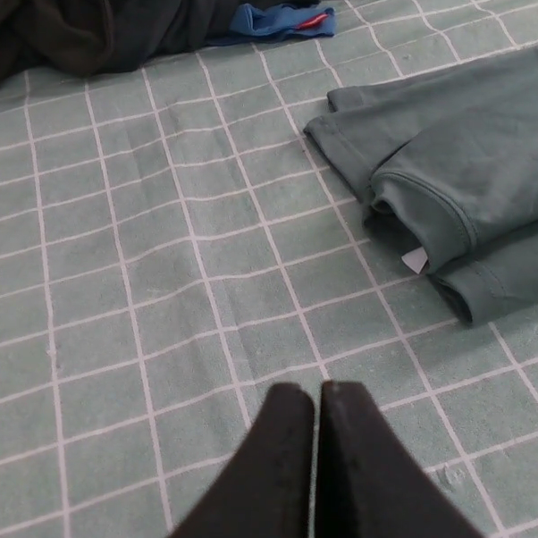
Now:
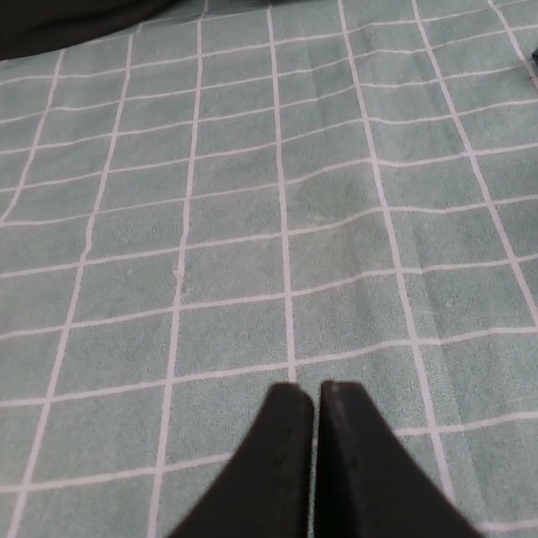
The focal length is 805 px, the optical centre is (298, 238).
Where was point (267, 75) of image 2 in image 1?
[95, 158]
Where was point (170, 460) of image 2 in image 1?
[72, 503]
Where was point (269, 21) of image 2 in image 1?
[89, 105]
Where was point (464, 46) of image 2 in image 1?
[252, 123]
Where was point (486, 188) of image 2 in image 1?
[278, 252]
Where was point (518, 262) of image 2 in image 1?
[303, 312]
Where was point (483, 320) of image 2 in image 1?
[281, 362]
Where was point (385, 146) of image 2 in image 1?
[200, 222]
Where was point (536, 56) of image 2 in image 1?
[306, 132]
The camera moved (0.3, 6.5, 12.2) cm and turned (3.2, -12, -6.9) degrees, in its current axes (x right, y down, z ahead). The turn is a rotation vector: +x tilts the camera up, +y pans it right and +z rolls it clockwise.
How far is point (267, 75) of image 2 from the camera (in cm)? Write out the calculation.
Same point in image 1: (95, 158)
Lens distortion: small
With the camera's turn undone = (95, 158) rotated by (-3.2, 12, 6.9) degrees = (276, 192)
Shift in y = 192 - 75 = 117 px
Pixels from centre = 192 - 238 = -46 px
Depth = (focal length * move down - pixels from centre * move ahead) / shift = (805 * 6.5 - (-46) * 12.2) / 117 = (5232.5 - (-561.2)) / 117 = 5793.7 / 117 = 49.5 cm
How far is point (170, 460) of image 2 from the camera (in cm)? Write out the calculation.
Same point in image 1: (72, 503)
Lens distortion: small
With the camera's turn undone = (72, 503) rotated by (-3.2, 12, 6.9) degrees = (211, 523)
Shift in y = 523 - 460 = 63 px
Pixels from centre = 523 - 238 = 285 px
Depth = (focal length * move down - pixels from centre * move ahead) / shift = (805 * 6.5 - 285 * 12.2) / 63 = (5232.5 - 3477) / 63 = 1755.5 / 63 = 27.9 cm
